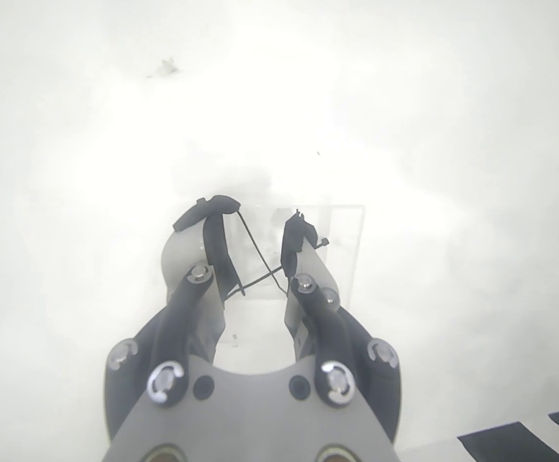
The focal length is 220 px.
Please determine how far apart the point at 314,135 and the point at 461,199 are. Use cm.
11.8 centimetres

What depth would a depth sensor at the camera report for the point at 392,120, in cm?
15.4 centimetres

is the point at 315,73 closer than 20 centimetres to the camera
Yes

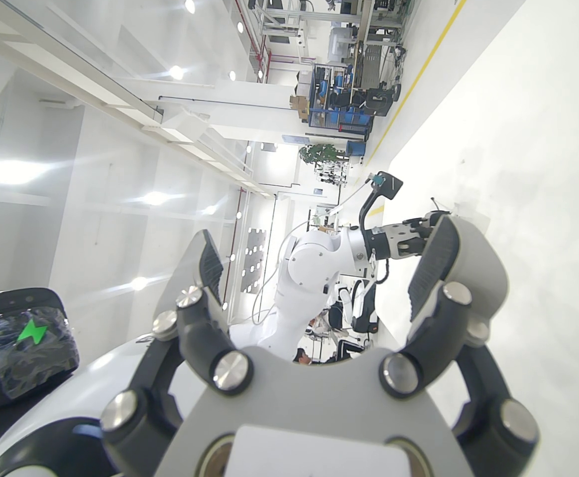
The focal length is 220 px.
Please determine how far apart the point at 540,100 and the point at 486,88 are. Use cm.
13.0 centimetres

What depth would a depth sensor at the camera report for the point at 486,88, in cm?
29.7 centimetres

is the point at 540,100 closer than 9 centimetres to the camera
No

